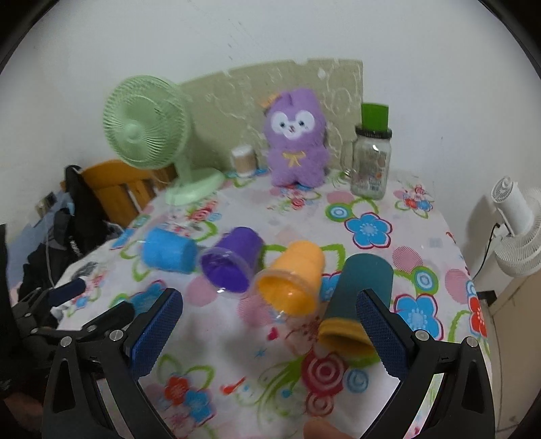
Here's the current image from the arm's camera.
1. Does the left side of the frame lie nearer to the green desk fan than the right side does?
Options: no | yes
yes
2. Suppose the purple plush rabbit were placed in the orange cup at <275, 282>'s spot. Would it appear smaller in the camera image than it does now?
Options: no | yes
no
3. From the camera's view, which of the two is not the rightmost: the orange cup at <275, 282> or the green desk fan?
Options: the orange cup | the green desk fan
the green desk fan
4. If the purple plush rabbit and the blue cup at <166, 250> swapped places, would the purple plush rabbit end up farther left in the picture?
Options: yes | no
yes
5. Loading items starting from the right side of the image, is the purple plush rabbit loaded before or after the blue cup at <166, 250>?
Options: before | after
before
